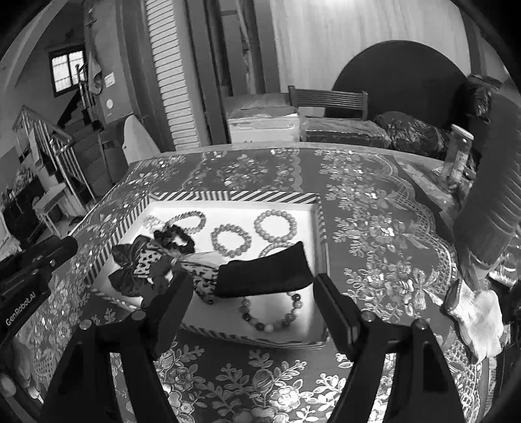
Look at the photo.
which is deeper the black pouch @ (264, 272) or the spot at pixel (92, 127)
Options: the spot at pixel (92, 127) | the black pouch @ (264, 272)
the spot at pixel (92, 127)
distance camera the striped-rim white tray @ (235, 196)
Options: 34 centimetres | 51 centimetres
34 centimetres
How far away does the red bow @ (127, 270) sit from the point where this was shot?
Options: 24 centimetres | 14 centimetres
24 centimetres
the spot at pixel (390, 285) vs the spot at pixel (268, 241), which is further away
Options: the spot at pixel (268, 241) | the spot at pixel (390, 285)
the spot at pixel (268, 241)
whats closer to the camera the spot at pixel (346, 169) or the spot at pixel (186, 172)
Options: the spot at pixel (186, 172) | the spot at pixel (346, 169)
the spot at pixel (346, 169)
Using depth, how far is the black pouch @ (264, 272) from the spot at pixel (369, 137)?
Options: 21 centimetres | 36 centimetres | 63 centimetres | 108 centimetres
63 centimetres
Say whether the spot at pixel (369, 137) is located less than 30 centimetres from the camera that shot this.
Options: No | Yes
No
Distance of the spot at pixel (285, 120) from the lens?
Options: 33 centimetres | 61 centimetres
61 centimetres
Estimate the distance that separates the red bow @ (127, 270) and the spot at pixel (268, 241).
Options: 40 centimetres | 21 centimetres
21 centimetres
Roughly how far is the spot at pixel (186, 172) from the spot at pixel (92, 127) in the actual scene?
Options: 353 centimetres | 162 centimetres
353 centimetres
